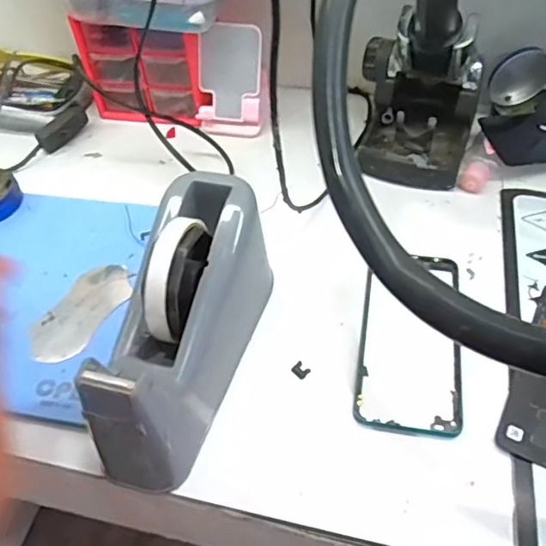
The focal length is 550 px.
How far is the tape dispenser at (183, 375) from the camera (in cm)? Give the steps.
Opposite edges: (244, 180), (109, 478)
Physical span across the view ≈ 22.3 cm
Span in the image = √((244 - 109)² + (478 - 180)²) = 327 px
Depth = focal length × physical span / span in the image = 550 × 22.3 / 327 = 37.5 cm
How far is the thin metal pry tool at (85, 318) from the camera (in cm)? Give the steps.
Opposite edges: (33, 360), (125, 268)
Physical span across the view ≈ 10.5 cm
Span in the image = √((125 - 33)² + (360 - 268)²) = 130 px
Depth = focal length × physical span / span in the image = 550 × 10.5 / 130 = 44.4 cm
